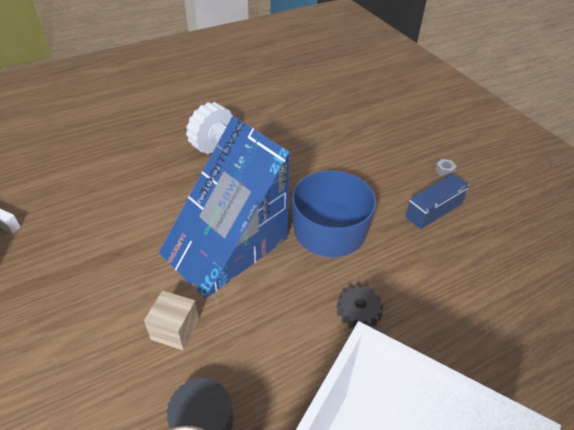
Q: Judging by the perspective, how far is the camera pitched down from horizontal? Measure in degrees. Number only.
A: 46
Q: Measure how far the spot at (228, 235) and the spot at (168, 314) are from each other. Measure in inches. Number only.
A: 2.8
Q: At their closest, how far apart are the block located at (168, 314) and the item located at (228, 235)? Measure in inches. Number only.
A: 0.7
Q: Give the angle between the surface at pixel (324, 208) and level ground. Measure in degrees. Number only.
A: 0
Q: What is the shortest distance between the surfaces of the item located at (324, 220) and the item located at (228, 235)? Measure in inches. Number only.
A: 0.2
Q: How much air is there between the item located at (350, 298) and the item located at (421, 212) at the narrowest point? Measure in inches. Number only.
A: 3.3
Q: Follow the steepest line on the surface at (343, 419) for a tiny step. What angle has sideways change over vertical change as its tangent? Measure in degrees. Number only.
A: 90
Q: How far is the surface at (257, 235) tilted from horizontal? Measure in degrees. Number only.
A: 90
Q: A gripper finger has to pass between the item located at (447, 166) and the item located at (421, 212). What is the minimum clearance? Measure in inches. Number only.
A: 0.9
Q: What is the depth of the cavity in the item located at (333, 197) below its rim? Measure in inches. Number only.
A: 1.3
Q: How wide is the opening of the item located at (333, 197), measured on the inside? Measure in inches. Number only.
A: 2.5
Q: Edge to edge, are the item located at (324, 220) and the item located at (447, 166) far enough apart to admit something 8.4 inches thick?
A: No.
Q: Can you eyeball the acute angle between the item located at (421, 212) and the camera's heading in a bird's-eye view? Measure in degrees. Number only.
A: 53
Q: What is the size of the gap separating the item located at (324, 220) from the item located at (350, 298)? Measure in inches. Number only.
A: 1.3
